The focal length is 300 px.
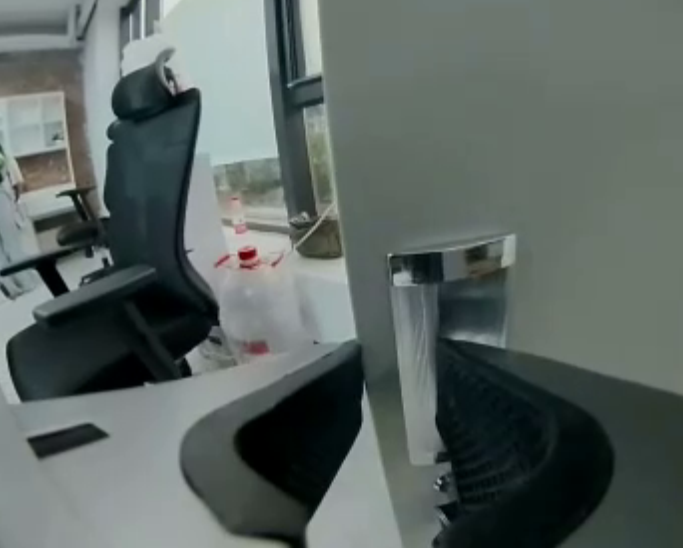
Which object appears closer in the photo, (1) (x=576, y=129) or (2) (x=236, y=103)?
(1) (x=576, y=129)

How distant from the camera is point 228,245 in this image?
58.31 inches

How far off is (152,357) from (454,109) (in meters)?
0.732

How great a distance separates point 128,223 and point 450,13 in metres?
1.085

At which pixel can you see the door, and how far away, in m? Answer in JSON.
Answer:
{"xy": [540, 71], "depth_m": 0.069}

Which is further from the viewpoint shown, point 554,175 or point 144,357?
point 144,357

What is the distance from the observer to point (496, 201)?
0.087m

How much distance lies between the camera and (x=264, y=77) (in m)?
1.310

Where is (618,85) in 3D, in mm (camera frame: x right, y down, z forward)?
(97, -62, 64)

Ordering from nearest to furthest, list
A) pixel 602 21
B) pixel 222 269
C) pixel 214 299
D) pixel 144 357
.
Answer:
pixel 602 21, pixel 144 357, pixel 214 299, pixel 222 269

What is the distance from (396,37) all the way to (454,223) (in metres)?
0.063

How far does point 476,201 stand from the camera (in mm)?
88

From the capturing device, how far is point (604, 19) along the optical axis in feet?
0.182

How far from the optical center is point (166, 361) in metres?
0.648

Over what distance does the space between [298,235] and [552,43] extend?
1186mm

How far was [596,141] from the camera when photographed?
0.239ft

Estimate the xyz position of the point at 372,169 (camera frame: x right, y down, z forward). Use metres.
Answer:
(0.009, -0.033, 0.090)

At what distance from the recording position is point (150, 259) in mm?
815
